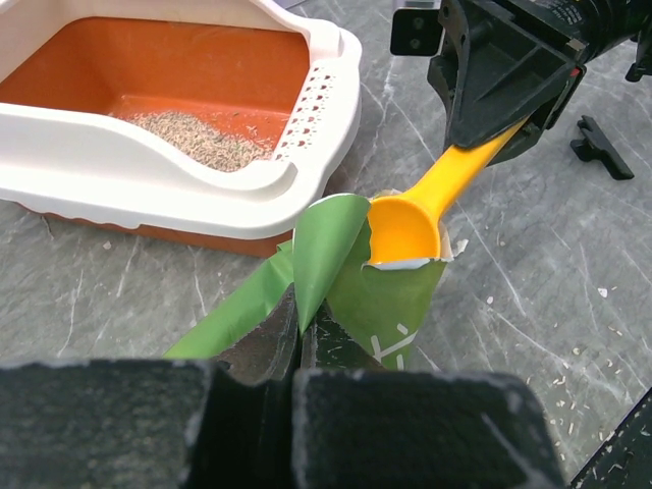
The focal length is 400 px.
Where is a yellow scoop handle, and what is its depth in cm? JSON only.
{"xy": [440, 187], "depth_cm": 21.8}
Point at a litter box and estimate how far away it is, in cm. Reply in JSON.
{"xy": [266, 73], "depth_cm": 48.4}
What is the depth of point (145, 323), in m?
0.378
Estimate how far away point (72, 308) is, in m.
0.390
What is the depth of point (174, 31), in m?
0.473
